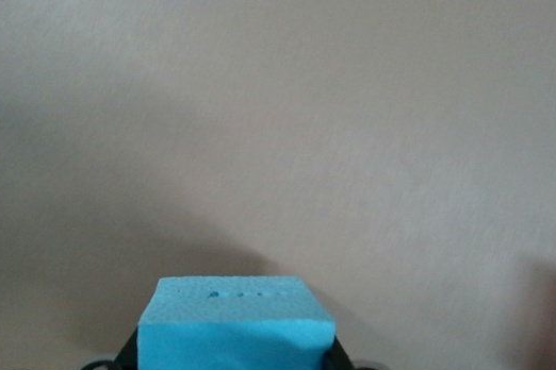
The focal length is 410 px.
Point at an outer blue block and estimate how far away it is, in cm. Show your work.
Location: (232, 347)
Endpoints: (139, 359), (321, 359)
Apparent size = 321 − 139 = 182 px
True size ≈ 5.2 cm
Depth = focal length × true size / apparent size = 410 × 5.2 / 182 = 11.7 cm
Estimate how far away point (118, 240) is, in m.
0.197
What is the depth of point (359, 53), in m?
0.194
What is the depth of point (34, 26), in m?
0.189
